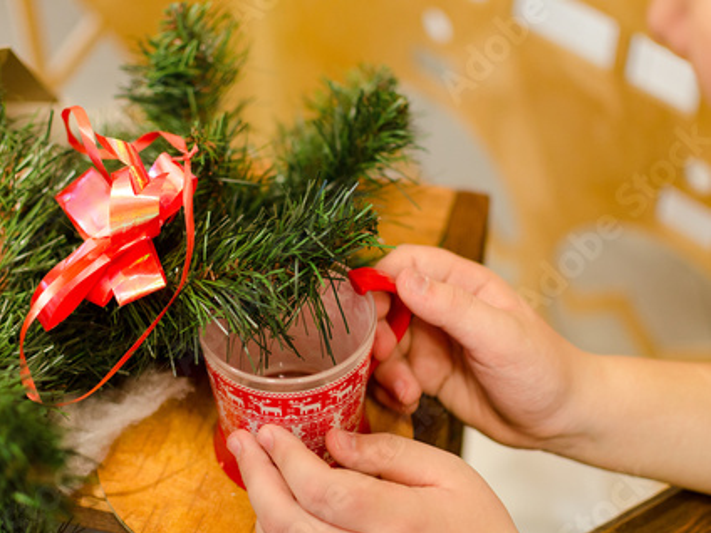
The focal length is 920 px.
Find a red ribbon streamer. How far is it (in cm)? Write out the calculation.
Pixel: (113, 233)
Edges: (39, 401), (153, 133)
Apparent span = √((153 − 39)² + (401 − 133)²) = 291 px
True span ≈ 13.8 cm
Distance from the camera = focal length × true span ÷ apparent span = 920 × 13.8 ÷ 291 = 43.6 cm
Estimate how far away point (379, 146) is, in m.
0.55
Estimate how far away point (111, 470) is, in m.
0.49
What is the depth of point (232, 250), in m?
0.44
